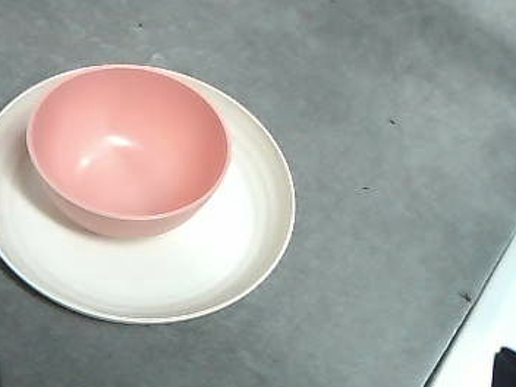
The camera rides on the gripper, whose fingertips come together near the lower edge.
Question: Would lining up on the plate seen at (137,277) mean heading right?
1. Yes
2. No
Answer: 2

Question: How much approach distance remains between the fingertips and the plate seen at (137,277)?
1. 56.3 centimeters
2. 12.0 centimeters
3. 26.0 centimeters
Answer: 3

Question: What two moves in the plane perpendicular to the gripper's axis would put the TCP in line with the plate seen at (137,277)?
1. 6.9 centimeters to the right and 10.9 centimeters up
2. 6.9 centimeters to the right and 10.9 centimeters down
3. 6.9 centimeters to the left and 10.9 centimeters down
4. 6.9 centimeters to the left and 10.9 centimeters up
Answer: 3

